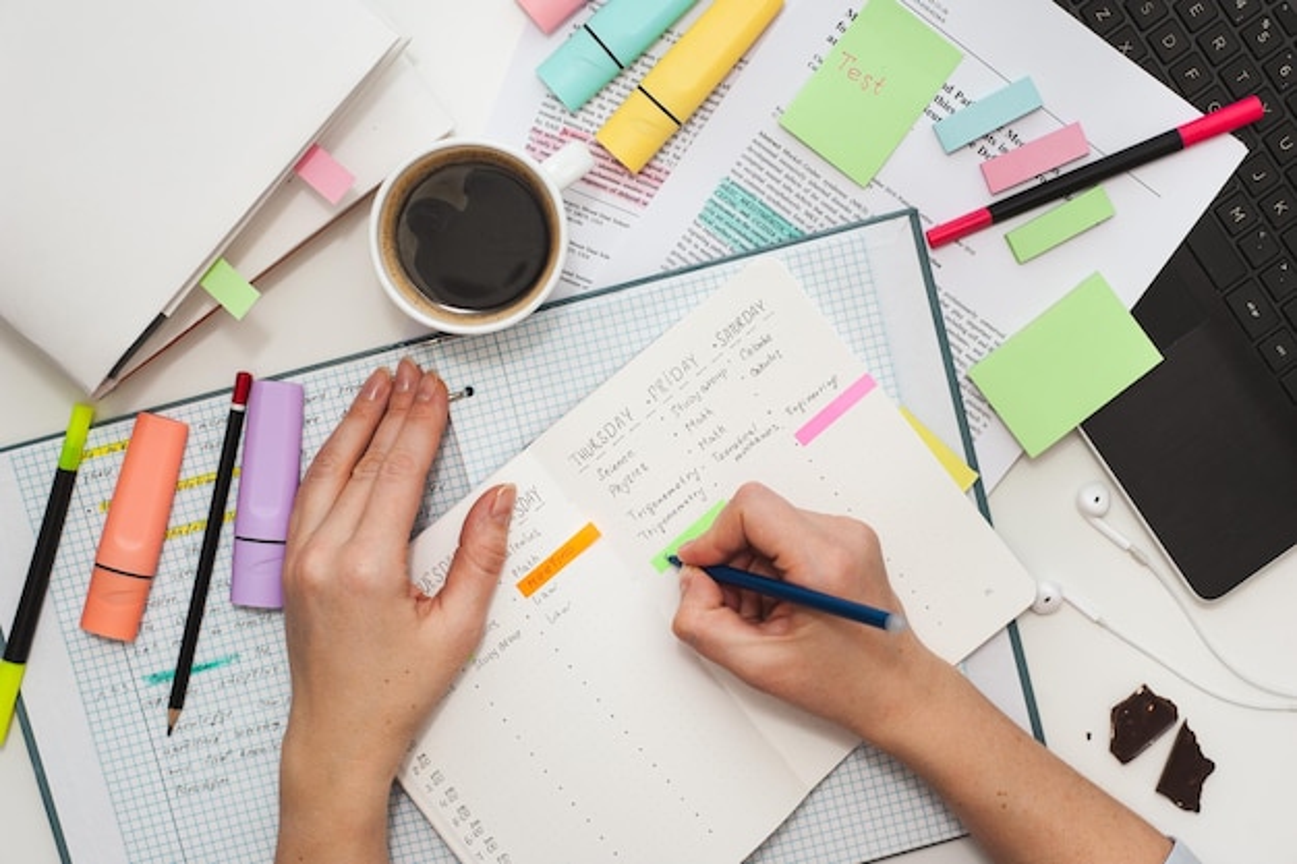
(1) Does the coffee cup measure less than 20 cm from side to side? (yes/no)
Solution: yes
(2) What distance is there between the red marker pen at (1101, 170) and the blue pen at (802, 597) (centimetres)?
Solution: They're about 25.3 cm apart.
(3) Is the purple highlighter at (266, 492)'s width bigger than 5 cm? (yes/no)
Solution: no
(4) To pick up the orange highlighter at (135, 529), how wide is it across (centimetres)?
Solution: 2.8 cm, roughly.
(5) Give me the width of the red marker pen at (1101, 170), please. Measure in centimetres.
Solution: 0.9 cm wide.
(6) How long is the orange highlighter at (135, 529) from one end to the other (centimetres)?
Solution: I'd guess 10.6 cm.
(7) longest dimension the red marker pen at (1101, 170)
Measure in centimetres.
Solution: About 16.8 cm.
